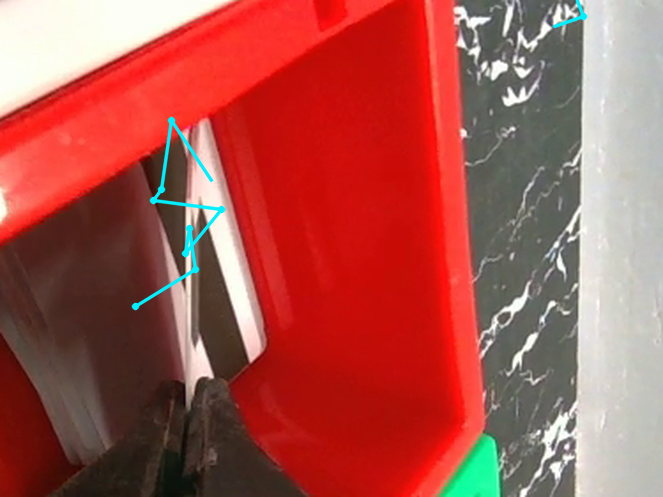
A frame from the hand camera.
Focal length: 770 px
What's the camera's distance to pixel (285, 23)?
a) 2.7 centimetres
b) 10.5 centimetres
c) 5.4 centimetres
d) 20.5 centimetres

b) 10.5 centimetres

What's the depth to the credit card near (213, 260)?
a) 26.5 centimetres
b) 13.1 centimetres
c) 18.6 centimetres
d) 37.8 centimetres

c) 18.6 centimetres

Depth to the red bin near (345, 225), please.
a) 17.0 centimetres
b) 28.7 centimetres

a) 17.0 centimetres

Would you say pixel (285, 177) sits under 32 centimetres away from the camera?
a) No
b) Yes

b) Yes

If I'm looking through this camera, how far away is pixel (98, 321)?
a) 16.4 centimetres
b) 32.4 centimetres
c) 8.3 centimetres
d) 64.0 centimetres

a) 16.4 centimetres

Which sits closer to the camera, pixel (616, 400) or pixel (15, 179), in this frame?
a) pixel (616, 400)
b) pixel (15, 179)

b) pixel (15, 179)

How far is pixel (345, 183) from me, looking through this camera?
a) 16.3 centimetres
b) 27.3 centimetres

a) 16.3 centimetres

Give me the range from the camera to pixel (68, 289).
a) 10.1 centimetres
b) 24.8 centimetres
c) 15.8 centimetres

c) 15.8 centimetres

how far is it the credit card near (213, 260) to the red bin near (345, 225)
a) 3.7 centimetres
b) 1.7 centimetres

a) 3.7 centimetres

